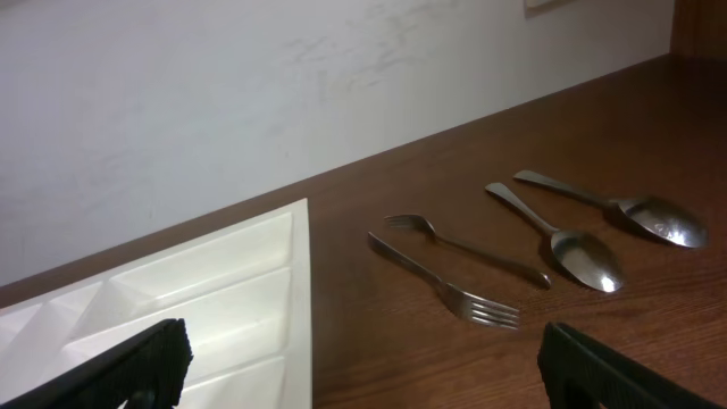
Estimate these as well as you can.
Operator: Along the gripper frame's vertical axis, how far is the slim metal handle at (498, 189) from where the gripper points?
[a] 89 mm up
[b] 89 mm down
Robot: b
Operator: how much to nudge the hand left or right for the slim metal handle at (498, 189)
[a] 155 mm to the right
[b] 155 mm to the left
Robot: a
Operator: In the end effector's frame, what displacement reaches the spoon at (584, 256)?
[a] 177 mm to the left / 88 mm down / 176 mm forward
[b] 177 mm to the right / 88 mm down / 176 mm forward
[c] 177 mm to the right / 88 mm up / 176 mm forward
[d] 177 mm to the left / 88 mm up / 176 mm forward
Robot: b
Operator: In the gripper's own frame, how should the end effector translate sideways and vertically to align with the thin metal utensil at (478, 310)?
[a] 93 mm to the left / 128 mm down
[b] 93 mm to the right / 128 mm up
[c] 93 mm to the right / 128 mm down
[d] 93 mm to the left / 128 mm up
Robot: c
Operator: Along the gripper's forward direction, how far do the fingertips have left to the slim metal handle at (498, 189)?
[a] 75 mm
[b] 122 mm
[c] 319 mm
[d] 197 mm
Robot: c
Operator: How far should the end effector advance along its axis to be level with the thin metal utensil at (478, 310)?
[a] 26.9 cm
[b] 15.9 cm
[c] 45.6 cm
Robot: b
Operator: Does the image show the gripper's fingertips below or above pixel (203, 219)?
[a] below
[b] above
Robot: a
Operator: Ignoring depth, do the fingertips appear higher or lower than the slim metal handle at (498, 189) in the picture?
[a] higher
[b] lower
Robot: b
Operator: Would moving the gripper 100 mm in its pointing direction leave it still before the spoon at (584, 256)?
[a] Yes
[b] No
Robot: a
